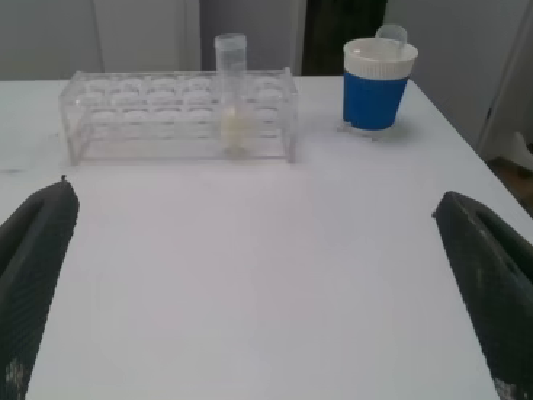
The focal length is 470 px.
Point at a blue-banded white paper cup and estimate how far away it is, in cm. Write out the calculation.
Pixel: (381, 57)
Edges: (379, 129), (381, 28)
Apparent size = √((381 - 379)² + (129 - 28)²) = 101 px
Physical size ≈ 11.0 cm
Depth = focal length · physical size / apparent size = 470 · 11.0 / 101 = 51.2 cm
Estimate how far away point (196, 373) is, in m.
0.30
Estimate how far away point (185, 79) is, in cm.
50.4
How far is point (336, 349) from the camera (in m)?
0.31
